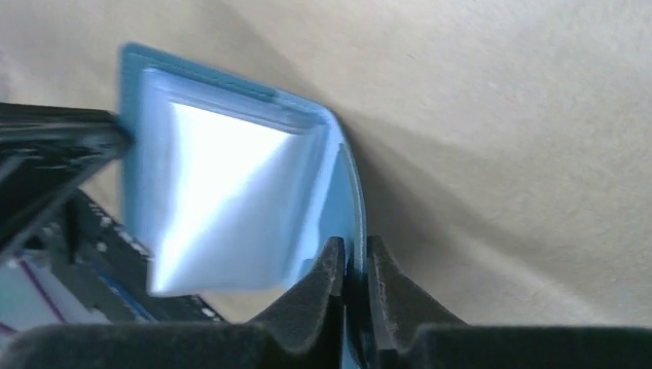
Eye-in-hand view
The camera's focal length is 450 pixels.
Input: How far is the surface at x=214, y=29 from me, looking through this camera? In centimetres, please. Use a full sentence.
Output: The z-distance from the camera to the surface at x=214, y=29 is 20.1 centimetres.
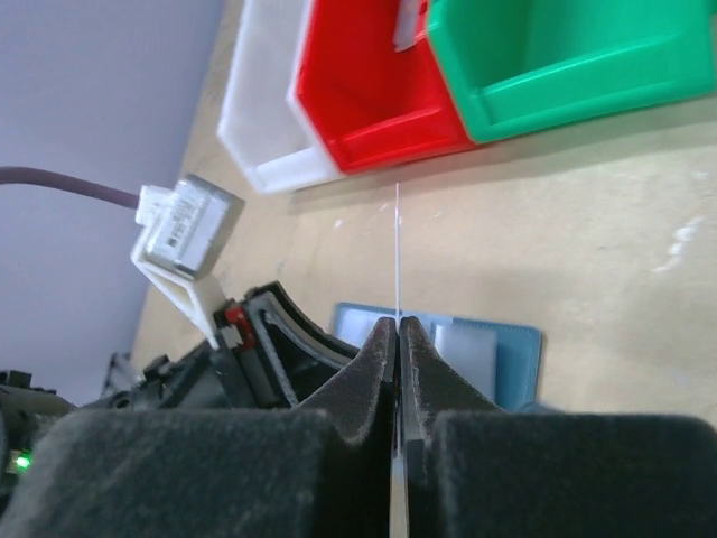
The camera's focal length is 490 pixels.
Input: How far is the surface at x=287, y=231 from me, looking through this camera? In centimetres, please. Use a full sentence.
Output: The z-distance from the camera to the surface at x=287, y=231 is 46.5 centimetres.
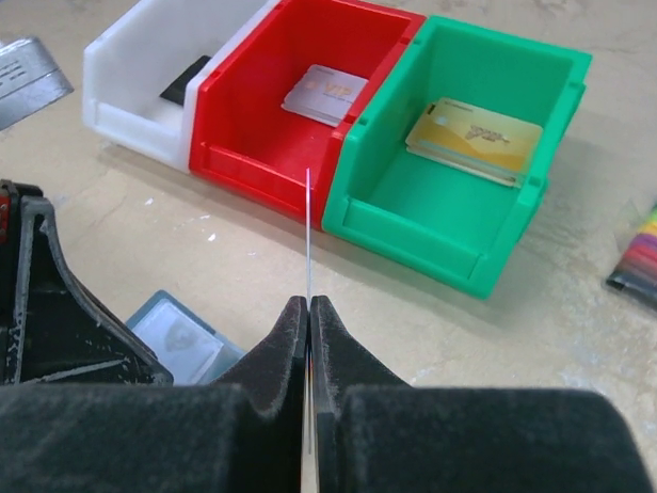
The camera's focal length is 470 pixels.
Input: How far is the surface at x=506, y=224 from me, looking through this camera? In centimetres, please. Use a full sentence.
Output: The z-distance from the camera to the surface at x=506, y=224 is 27.4 centimetres.
